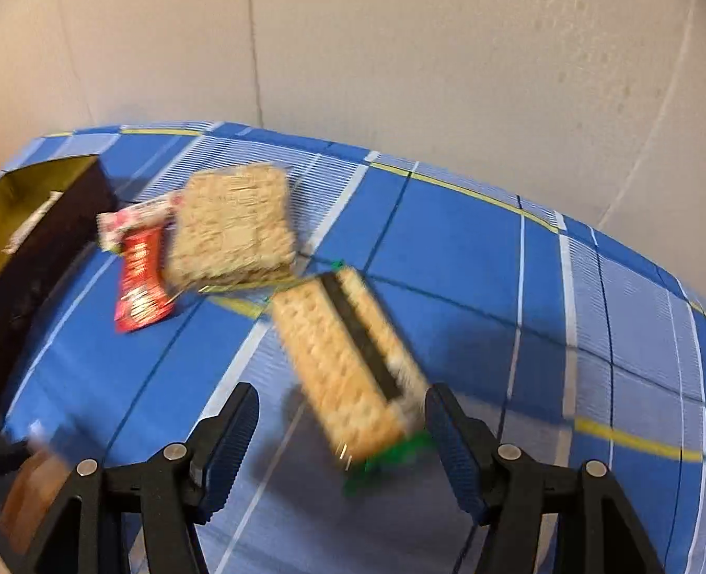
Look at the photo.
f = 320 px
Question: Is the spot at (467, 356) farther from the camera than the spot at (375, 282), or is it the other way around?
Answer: the spot at (375, 282)

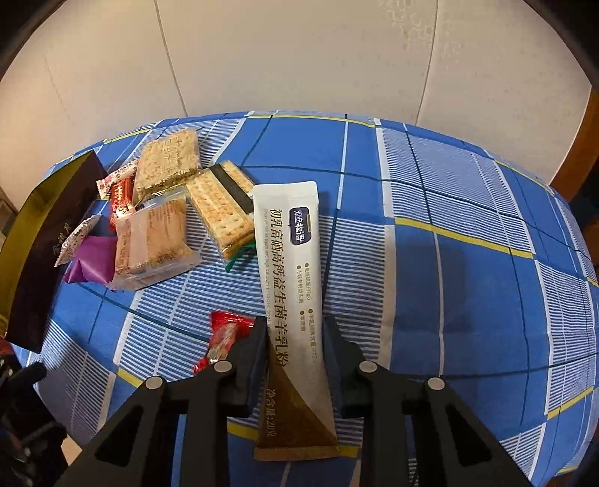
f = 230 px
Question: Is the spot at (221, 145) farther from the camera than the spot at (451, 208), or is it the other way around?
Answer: the spot at (221, 145)

